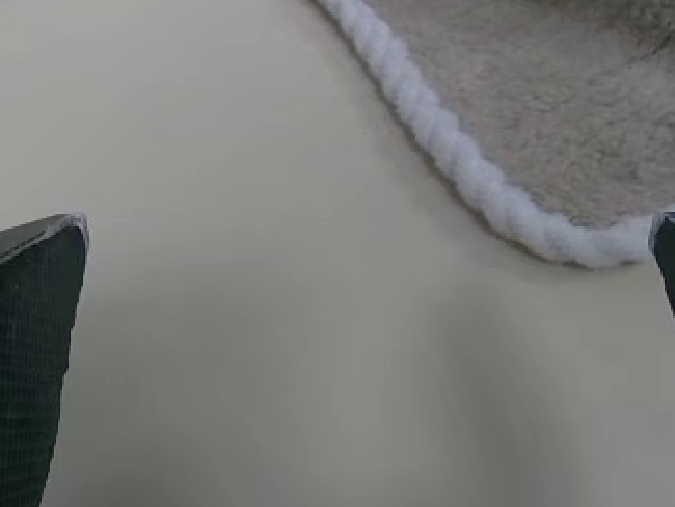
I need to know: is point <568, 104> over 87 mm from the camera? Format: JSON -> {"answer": true}
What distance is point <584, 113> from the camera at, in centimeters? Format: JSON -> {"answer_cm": 17.4}
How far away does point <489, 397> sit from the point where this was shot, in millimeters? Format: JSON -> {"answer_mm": 146}
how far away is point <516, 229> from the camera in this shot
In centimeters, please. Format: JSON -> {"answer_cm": 16.2}
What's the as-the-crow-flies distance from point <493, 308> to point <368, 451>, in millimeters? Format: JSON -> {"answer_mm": 35}
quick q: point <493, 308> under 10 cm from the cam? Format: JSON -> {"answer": false}
